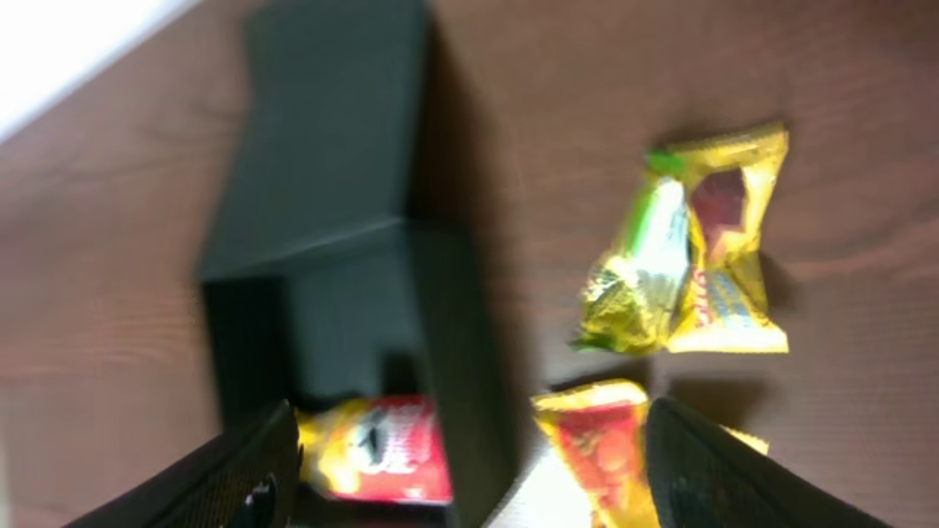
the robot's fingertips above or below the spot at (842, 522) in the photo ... Above
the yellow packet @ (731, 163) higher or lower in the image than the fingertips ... Higher
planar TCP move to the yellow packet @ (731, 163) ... Right 0.120 metres / up 0.023 metres
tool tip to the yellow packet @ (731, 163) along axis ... 0.143 metres
